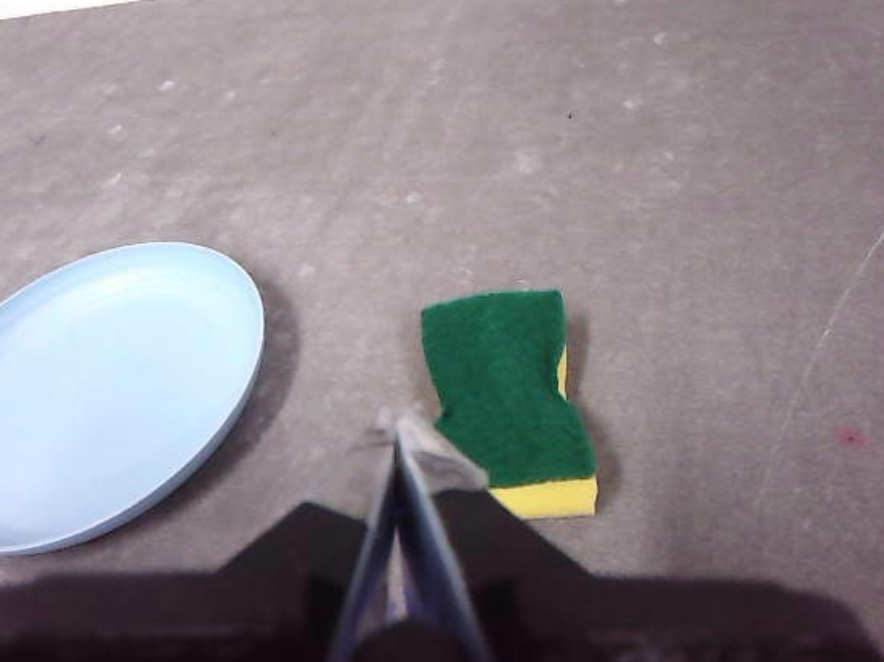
(1) Give me the range from the camera to the plate near column 87, row 395. Measure in mm. No need to be exact.
Solution: 402 millimetres
(2) the sponge near column 493, row 345, width
Measure in mm. No need to be exact.
Solution: 56 millimetres
(3) What would the sponge near column 493, row 345 measure tip to tip, in mm? No need to be exact.
Solution: 102 millimetres
(4) Find the real distance, not the image one, between the plate near column 87, row 395 and the sponge near column 493, row 345. Measure in mm. No need to be exact.
Solution: 231 millimetres
